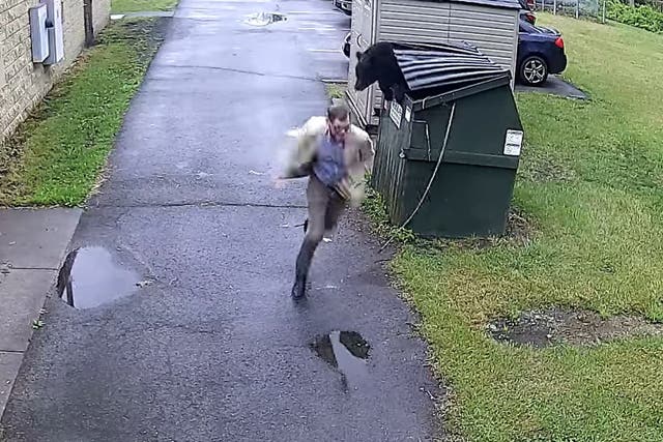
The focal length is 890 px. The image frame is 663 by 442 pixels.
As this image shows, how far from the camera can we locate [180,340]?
6.05 m

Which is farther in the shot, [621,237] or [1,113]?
[1,113]

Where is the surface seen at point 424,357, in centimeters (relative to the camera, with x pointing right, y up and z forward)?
(62, -91, 594)

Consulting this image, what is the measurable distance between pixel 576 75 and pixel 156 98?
945cm

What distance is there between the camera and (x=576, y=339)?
6336 mm

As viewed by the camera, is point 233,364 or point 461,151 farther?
point 461,151

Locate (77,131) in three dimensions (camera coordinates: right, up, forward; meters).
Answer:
(-3.19, 1.12, 11.20)

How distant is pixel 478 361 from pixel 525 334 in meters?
0.66

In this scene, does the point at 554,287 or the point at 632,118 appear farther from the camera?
the point at 632,118

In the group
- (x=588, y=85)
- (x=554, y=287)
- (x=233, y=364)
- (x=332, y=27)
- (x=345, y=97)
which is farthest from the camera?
(x=332, y=27)

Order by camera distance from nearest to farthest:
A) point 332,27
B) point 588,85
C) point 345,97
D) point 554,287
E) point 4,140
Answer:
point 554,287 → point 4,140 → point 345,97 → point 588,85 → point 332,27

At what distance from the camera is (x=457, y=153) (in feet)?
25.1

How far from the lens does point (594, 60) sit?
21.5 metres

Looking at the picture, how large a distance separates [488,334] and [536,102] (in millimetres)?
9447

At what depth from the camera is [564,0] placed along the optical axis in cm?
3344

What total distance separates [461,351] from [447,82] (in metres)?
2.61

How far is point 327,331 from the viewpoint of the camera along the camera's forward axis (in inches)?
247

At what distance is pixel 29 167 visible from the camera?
9.59 m

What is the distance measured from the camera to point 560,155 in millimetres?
11453

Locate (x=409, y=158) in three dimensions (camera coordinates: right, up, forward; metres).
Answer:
(0.67, 0.54, 7.67)

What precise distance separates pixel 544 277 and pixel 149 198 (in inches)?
157

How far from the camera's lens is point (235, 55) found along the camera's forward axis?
18.1 m

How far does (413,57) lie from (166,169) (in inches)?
126
